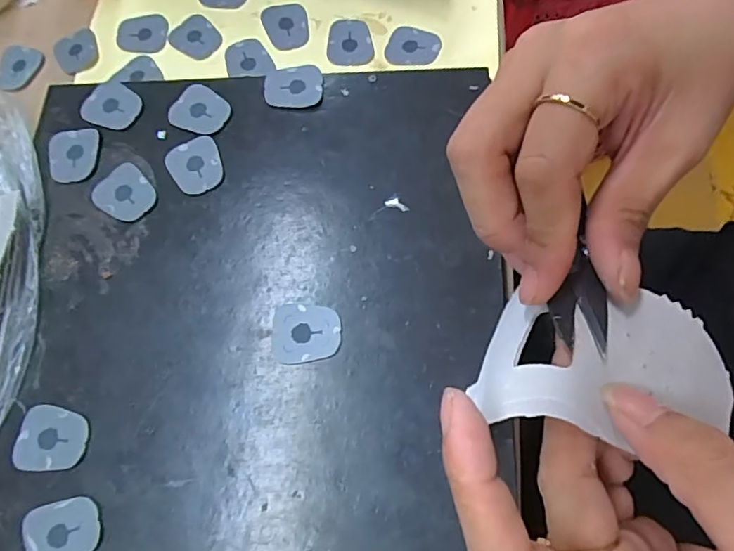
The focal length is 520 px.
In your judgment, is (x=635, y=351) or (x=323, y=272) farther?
(x=323, y=272)

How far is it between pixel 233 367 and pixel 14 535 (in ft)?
0.452

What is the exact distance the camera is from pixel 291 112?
342 millimetres

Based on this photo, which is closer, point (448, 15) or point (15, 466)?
point (15, 466)

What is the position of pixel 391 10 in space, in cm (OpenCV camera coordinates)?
(1.8, -19.9, 38.9)

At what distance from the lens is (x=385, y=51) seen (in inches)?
15.00

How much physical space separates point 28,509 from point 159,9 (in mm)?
356

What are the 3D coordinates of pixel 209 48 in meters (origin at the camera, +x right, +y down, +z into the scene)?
(-0.119, -0.172, 0.393)

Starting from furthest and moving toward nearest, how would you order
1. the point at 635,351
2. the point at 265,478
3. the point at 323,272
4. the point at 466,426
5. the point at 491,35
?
the point at 491,35, the point at 323,272, the point at 265,478, the point at 635,351, the point at 466,426

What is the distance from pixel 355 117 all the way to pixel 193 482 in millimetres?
235

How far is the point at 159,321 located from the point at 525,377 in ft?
0.736

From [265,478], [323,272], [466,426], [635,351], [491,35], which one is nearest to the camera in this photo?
[466,426]

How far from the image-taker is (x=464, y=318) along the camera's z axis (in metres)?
0.291

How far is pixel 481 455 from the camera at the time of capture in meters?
0.128

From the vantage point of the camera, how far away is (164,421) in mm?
285

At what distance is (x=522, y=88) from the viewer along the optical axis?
0.531 ft

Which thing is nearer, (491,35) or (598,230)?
(598,230)

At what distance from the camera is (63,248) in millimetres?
322

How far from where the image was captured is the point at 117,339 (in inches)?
11.91

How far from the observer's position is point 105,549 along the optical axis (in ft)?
0.872

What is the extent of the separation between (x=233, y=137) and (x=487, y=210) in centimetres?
22.6

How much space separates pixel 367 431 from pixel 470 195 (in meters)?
0.159

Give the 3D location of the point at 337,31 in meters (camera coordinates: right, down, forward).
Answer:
(-0.022, -0.179, 0.383)
